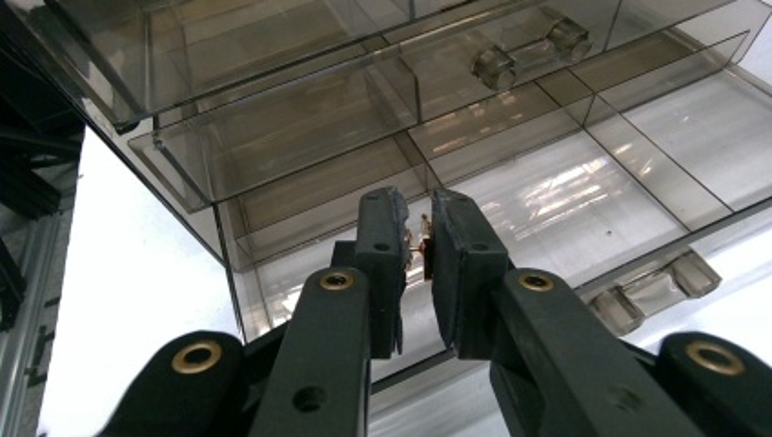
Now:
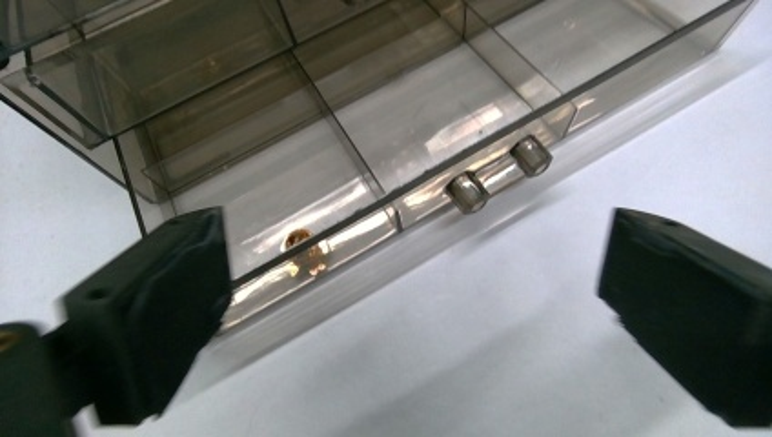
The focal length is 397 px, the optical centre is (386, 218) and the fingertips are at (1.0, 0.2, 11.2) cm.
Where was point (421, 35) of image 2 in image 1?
[538, 121]
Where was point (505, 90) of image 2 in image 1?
[633, 185]
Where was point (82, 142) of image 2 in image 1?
[185, 206]
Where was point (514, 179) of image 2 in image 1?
[673, 301]
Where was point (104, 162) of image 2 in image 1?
[201, 229]
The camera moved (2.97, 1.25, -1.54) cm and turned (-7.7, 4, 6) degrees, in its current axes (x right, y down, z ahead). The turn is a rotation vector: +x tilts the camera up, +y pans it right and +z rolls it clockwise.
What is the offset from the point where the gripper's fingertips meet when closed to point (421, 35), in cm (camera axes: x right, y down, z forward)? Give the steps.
In image 1: (538, 121)
Lens distortion: small
Corrected for the turn = (538, 121) rotated by (7.7, -4, -6) degrees = (499, 51)
Parallax in x = 499 - 421 = 78 px
Pixels from centre = 499 - 386 = 113 px
Depth = (focal length * move right - pixels from centre * move ahead) / parallax = (397 * 2.97 - 113 * (-1.54)) / 78 = (1179.09 - (-174.02)) / 78 = 1353.11 / 78 = 17.3 cm
Right of the camera = (x - centre x) * depth / focal length = (421 - 386) * 17.3 / 397 = 1.5 cm
Down from the camera = (y - centre y) * depth / focal length = (35 - 218) * 17.3 / 397 = -8.0 cm
From the fingertips = (right, down, depth) - fingertips = (1.5, -8.0, 17.3) - (1.0, 0.2, 11.2) = (0.5, -8.2, 6.1) cm
Between the fingers? no
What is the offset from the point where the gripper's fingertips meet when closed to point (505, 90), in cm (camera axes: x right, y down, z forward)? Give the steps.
In image 1: (633, 185)
Lens distortion: small
Corrected for the turn = (633, 185) rotated by (7.7, -4, -6) degrees = (594, 109)
Parallax in x = 594 - 505 = 89 px
Pixels from centre = 594 - 386 = 208 px
Depth = (focal length * move right - pixels from centre * move ahead) / parallax = (397 * 2.97 - 208 * (-1.54)) / 89 = (1179.09 - (-320.32)) / 89 = 1499.41 / 89 = 16.8 cm
Right of the camera = (x - centre x) * depth / focal length = (505 - 386) * 16.8 / 397 = 5.0 cm
Down from the camera = (y - centre y) * depth / focal length = (90 - 218) * 16.8 / 397 = -5.4 cm
From the fingertips = (right, down, depth) - fingertips = (5.0, -5.4, 16.8) - (1.0, 0.2, 11.2) = (4.0, -5.6, 5.6) cm
Between the fingers? no
